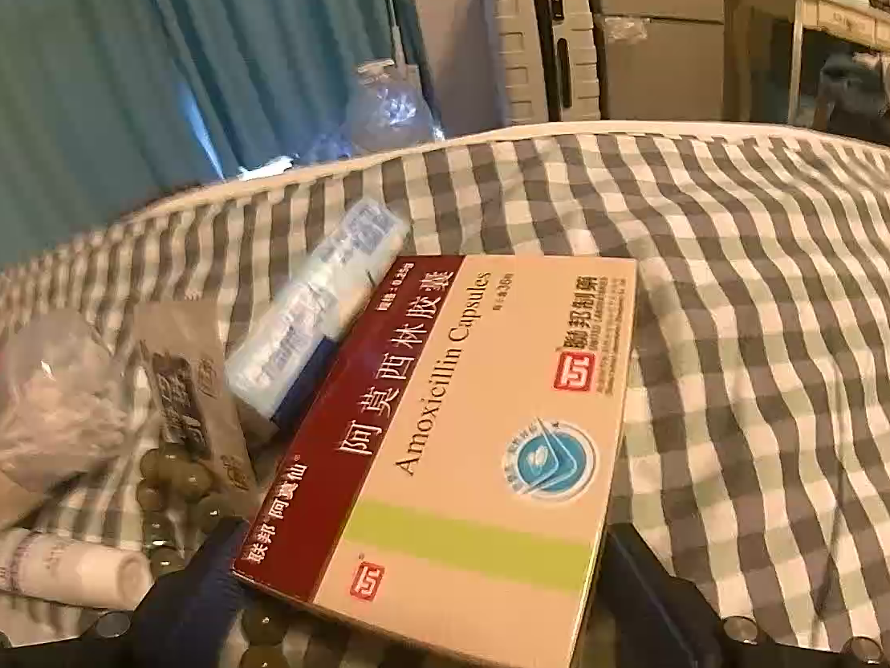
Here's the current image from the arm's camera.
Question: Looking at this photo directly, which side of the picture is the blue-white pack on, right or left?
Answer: left

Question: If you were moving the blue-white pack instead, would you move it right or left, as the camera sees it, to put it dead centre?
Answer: right

